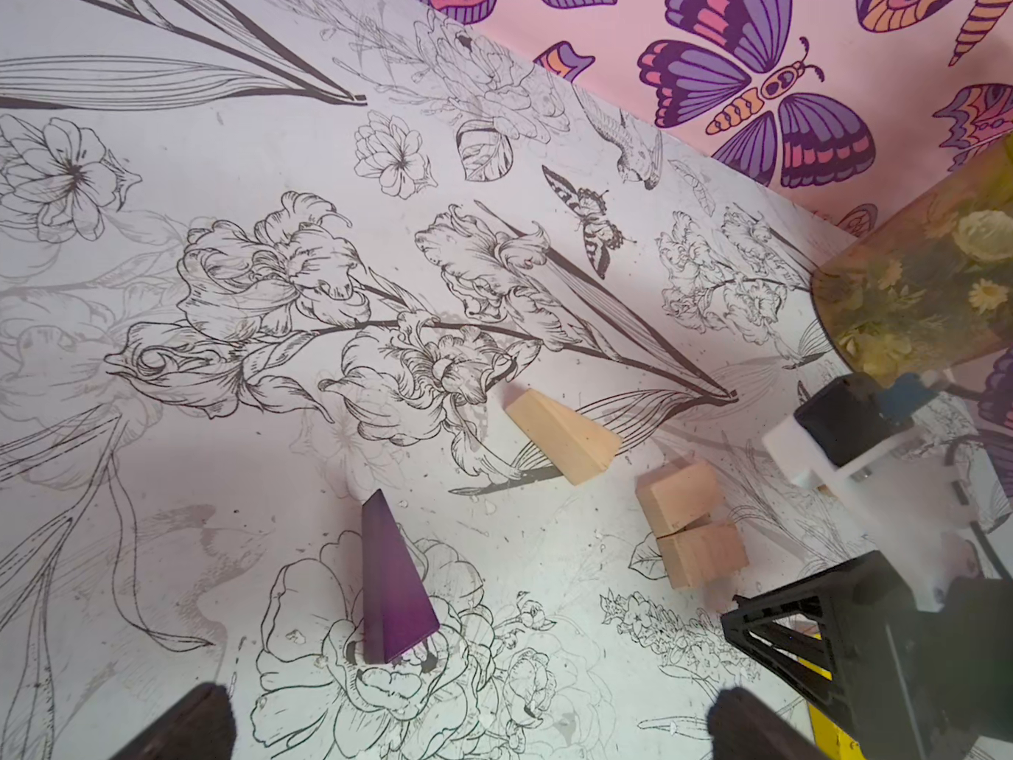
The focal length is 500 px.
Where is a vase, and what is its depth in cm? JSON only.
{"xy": [966, 274], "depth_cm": 42.6}
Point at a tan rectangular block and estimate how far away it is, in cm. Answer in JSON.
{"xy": [682, 495], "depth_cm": 31.2}
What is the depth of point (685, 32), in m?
0.456
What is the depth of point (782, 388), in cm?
43.8
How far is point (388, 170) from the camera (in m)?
0.315
